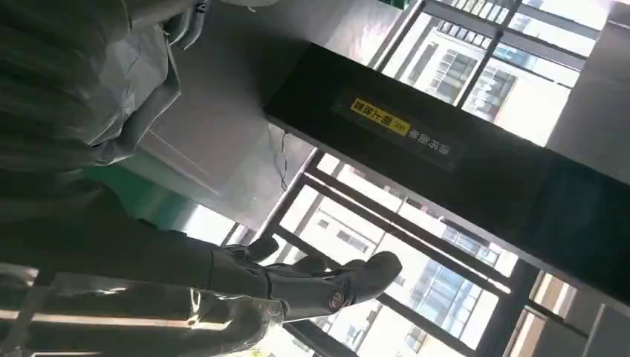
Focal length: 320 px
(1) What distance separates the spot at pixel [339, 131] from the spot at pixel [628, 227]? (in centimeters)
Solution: Roughly 36.1 cm
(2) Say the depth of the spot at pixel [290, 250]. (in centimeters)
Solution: Roughly 248.0 cm
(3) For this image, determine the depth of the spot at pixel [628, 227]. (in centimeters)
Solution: Roughly 36.7 cm
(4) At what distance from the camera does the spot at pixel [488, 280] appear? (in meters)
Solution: Roughly 2.151 m
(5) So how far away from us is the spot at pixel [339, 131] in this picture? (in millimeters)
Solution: Roughly 459 mm
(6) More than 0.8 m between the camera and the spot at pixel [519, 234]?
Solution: No
